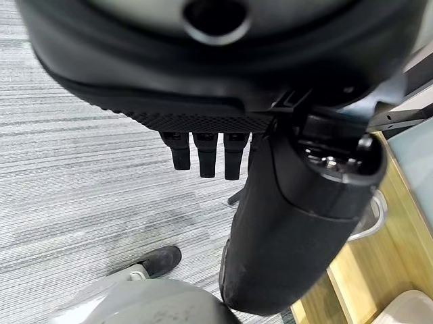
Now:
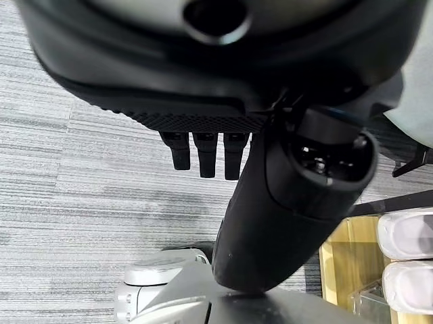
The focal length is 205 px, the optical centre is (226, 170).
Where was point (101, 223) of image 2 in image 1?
[23, 273]
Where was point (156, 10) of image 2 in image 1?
on the gripper
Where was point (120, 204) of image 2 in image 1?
[40, 246]
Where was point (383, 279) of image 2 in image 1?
hidden
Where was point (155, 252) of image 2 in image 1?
[98, 281]
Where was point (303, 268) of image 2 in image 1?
hidden
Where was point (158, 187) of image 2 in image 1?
[80, 215]
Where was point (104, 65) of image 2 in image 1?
on the gripper
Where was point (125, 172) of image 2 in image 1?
[34, 210]
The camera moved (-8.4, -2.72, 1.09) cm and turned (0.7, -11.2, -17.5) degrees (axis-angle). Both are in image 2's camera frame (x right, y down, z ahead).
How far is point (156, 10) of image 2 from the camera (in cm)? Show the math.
Match in image 1: it moves with the camera, so can't triangulate
Depth: about 4.0 cm
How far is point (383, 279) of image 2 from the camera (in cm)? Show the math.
Match in image 1: hidden, so can't triangulate
Depth: about 34.0 cm
